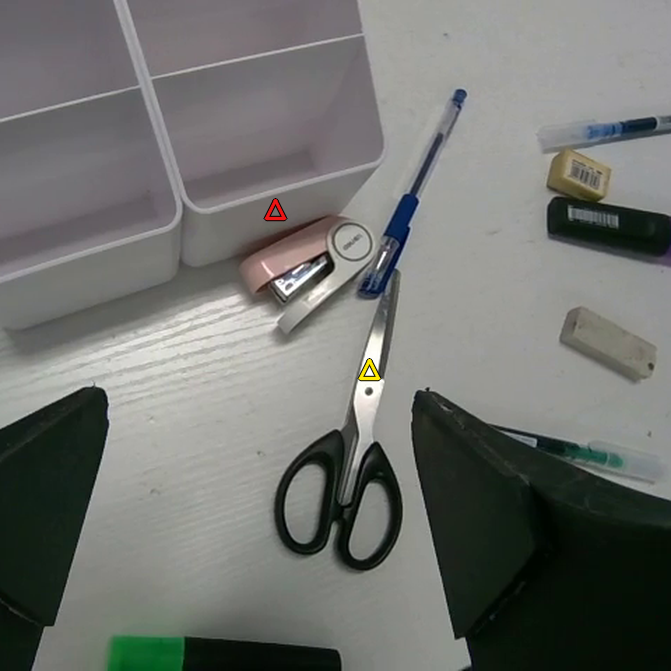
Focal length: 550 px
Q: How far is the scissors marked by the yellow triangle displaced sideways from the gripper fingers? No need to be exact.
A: 0.05 m to the right.
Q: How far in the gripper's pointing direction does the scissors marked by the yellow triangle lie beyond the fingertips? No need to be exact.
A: 0.09 m.
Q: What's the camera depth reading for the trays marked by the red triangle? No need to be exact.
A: 0.24 m.
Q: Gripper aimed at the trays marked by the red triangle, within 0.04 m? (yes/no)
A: Yes.
